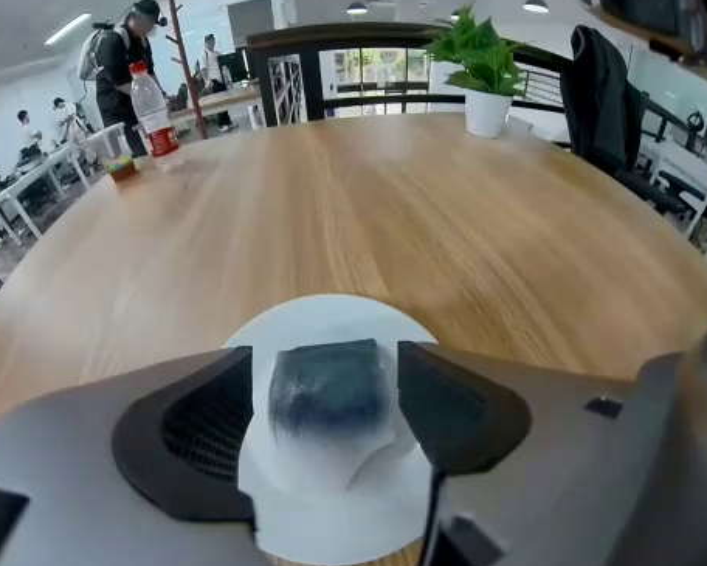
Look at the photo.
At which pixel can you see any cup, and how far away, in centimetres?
<121, 165>, 33.7 centimetres

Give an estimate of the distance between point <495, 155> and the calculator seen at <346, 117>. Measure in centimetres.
Not found

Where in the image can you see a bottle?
<151, 118>

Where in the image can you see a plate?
<326, 317>

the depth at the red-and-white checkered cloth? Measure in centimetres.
No red-and-white checkered cloth in this image

